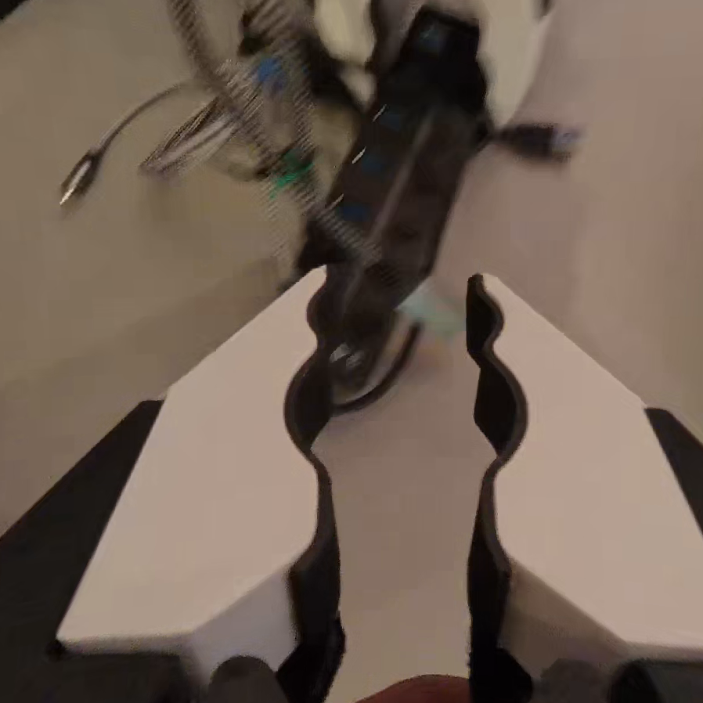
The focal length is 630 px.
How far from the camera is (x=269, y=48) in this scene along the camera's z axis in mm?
294

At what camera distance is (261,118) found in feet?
0.684

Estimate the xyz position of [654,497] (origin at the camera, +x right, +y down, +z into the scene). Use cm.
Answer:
(3.8, 1.8, 7.7)

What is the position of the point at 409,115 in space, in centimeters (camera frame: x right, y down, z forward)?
(2.6, -10.3, 26.9)

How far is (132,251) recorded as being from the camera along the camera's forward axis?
0.302m

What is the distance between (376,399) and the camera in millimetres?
268

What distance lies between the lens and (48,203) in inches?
12.32

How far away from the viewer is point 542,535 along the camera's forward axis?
0.073 meters

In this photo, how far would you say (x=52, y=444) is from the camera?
0.281m

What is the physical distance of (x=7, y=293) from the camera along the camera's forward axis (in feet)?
0.993

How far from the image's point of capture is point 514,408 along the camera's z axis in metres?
0.094

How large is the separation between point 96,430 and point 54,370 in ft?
0.114

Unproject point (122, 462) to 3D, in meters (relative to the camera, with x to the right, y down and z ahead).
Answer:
(-0.030, 0.014, 0.086)
